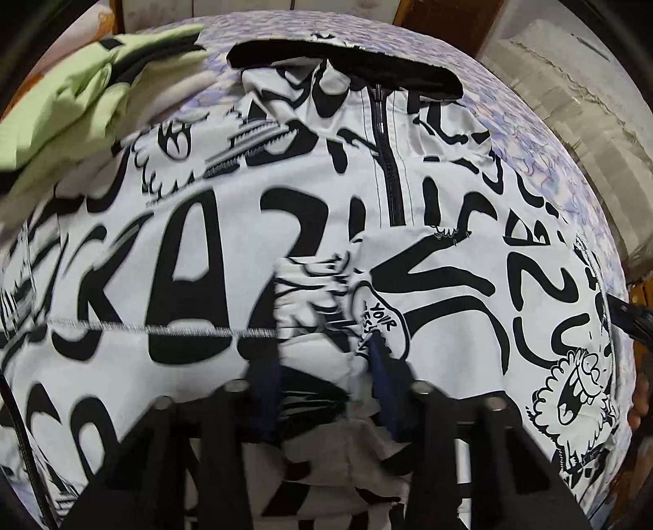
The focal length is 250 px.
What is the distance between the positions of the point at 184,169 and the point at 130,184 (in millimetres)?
43

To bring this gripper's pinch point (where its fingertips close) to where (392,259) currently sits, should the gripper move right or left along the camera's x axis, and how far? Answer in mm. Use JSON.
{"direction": "right", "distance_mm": 38}

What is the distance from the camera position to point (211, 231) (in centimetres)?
12.2

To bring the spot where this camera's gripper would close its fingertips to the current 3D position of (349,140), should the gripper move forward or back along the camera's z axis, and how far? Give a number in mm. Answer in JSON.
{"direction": "forward", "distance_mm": 33}

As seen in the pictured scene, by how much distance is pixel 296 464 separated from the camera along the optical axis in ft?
0.30

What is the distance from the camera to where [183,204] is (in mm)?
121

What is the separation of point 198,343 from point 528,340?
213 mm

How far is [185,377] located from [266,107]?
0.19 meters

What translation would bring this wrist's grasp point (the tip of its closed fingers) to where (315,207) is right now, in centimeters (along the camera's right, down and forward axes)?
(-0.5, -7.3, 0.8)

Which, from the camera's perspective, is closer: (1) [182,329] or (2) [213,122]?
(1) [182,329]

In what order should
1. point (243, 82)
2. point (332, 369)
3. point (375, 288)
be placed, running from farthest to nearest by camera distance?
point (243, 82), point (375, 288), point (332, 369)

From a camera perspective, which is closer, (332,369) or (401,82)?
(332,369)

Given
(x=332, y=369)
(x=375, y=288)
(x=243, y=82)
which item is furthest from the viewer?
(x=243, y=82)

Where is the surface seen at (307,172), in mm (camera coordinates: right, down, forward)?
(-11, -64, 145)

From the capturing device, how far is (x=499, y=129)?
27.2cm

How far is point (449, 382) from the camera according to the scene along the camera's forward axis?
0.372 ft

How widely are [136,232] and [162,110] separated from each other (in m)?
0.18

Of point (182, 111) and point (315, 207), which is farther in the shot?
point (182, 111)

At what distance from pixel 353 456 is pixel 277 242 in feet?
0.38

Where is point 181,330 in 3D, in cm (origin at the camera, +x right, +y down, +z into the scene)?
(-7.0, 2.6, 10.5)

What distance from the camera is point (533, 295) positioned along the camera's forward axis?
149mm

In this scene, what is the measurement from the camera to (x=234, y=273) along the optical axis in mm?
119

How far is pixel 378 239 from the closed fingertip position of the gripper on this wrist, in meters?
0.06

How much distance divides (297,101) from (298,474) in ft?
0.81

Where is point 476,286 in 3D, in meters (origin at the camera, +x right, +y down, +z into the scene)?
(0.096, 0.007, 0.139)

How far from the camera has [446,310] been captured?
12.9cm

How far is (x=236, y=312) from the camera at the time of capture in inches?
4.45
